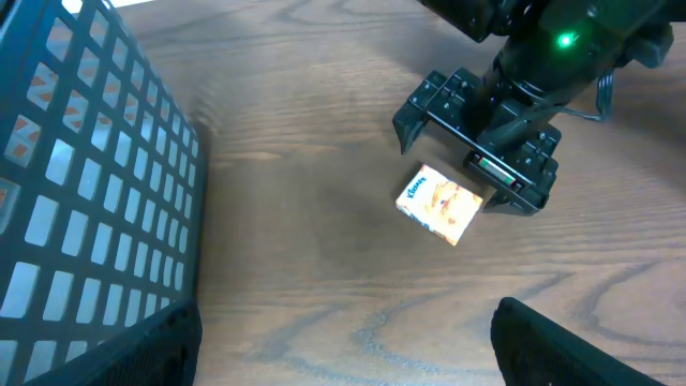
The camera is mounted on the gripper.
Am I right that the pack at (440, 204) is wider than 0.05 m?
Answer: yes
